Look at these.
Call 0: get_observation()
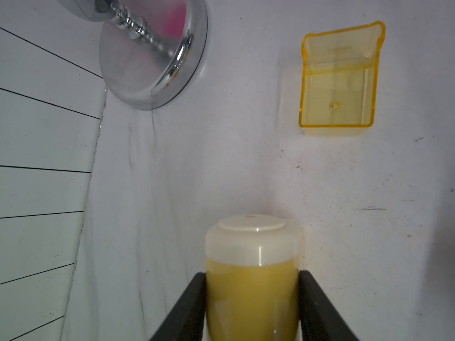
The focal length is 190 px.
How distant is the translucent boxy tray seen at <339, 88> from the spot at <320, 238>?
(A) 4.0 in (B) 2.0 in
A
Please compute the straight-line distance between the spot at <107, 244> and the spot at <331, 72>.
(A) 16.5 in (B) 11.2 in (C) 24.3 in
B
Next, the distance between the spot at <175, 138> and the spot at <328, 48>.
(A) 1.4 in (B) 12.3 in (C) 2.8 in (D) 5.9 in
D
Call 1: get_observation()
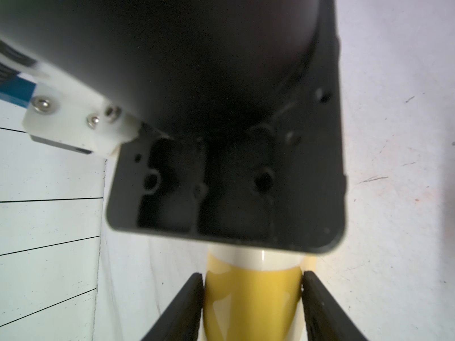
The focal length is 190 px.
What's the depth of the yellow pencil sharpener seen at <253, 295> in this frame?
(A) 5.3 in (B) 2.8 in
B
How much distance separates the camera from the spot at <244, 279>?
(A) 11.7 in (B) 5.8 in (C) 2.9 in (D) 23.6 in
C
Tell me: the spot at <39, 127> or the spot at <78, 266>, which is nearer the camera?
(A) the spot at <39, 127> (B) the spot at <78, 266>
A
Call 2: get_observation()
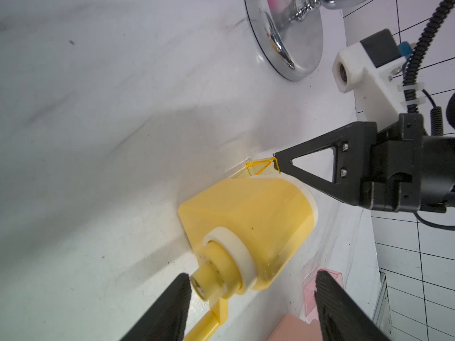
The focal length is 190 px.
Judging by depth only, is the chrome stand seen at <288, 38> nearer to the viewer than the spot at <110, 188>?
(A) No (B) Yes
A
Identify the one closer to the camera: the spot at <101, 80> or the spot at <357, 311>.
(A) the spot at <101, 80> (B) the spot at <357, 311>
B
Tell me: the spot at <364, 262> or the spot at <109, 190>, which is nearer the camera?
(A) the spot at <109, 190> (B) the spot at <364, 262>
A
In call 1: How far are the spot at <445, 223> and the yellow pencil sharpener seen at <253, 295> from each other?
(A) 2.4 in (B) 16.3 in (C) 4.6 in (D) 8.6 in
C
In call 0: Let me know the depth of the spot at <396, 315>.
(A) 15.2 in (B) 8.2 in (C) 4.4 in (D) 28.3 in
C
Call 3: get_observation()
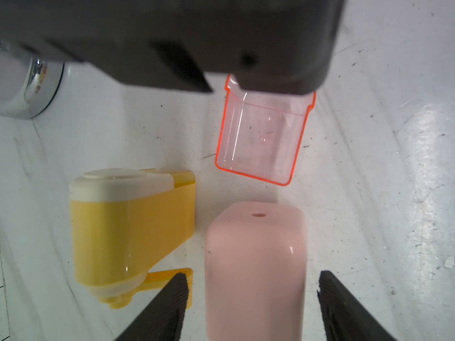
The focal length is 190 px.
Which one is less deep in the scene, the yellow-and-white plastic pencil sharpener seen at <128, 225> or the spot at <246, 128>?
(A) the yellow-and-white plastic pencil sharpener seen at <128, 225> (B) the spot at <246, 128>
A
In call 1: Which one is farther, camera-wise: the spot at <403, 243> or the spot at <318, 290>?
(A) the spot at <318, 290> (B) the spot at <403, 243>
B
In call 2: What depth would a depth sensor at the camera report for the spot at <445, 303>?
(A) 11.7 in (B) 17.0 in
B
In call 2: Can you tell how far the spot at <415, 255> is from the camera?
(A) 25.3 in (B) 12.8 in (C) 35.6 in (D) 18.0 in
D
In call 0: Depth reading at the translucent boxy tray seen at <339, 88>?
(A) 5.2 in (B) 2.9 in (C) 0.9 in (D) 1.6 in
A
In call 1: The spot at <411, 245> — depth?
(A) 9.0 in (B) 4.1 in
B
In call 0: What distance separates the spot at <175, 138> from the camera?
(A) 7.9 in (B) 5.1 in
A
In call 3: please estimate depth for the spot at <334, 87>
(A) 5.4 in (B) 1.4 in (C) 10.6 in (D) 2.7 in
A
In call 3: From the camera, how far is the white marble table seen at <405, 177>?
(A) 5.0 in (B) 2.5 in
A
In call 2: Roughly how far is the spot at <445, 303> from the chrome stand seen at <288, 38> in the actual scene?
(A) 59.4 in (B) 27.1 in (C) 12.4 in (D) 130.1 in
B
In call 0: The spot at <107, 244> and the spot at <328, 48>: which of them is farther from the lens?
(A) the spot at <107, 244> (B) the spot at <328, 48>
A
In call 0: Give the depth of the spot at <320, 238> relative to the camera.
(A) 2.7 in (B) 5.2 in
B
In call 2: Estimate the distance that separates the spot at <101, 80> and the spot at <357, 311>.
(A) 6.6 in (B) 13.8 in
A
